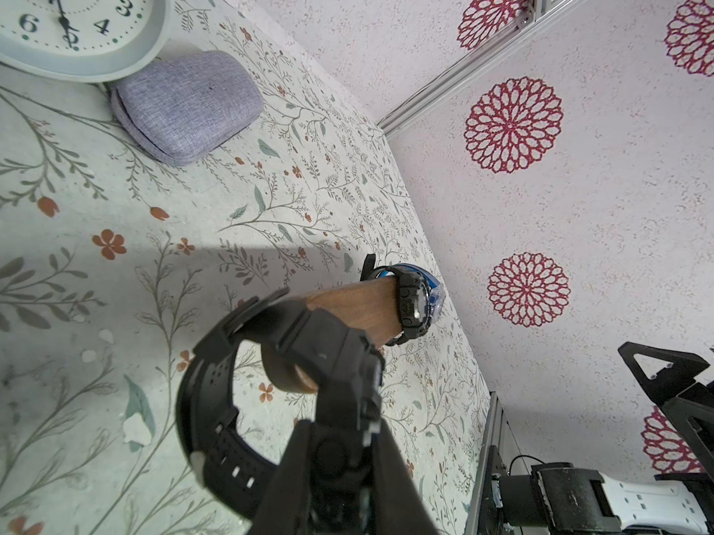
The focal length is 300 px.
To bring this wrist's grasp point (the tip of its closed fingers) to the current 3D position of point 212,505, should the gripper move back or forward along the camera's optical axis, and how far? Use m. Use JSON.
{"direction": "forward", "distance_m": 0.064}

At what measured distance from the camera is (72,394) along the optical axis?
130 millimetres

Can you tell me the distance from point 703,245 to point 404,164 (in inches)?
25.74

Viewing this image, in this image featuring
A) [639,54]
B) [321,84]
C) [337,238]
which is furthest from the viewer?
[639,54]

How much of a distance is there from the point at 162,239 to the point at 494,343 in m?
0.815

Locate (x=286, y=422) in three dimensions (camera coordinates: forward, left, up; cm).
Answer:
(21.5, 5.1, -10.4)

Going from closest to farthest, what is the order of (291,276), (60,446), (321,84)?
1. (60,446)
2. (291,276)
3. (321,84)

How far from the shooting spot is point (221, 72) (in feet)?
0.816

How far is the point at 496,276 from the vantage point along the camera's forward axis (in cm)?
79.4

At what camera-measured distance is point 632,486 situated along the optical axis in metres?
0.453

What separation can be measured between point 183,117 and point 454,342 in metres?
0.590

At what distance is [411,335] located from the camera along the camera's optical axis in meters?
0.282

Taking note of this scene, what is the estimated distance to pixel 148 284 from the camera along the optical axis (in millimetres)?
171

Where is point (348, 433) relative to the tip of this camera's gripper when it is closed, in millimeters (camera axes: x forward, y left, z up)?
(-27, -1, 14)

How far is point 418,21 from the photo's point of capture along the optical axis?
58.6cm

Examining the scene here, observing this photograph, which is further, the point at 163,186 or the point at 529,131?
the point at 529,131

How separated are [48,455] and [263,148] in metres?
0.268

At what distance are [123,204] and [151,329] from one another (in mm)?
72

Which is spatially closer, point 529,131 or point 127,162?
point 127,162

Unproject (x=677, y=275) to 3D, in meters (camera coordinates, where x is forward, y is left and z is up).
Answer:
(0.633, -0.653, -0.014)

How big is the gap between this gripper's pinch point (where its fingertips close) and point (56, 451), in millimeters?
125

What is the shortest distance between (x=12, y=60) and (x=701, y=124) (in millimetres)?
977

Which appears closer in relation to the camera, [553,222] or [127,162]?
[127,162]

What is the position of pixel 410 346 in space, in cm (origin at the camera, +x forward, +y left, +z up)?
(42.3, -7.3, -10.4)

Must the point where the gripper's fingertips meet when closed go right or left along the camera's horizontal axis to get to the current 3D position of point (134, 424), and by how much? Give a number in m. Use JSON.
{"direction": "left", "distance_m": 0.106}

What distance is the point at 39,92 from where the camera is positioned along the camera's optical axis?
0.515 feet

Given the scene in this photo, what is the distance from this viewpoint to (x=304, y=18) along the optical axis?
1.547 ft
